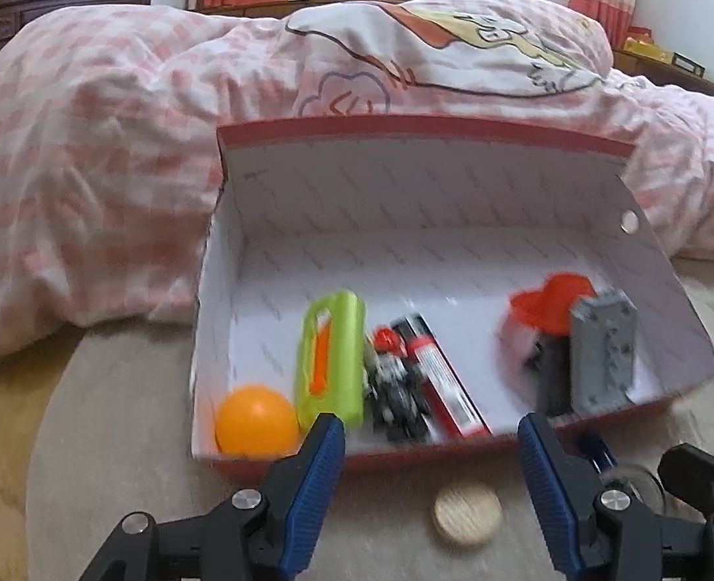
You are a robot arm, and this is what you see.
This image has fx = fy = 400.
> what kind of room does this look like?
it looks like a bedroom, with pink checked bedding in the background.
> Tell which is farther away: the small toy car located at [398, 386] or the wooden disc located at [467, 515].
the small toy car
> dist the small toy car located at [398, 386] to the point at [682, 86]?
approx. 267.4 cm
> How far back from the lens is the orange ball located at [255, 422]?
approx. 16.4 cm
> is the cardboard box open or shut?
the box is open.
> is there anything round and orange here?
yes, there's an orange ball.
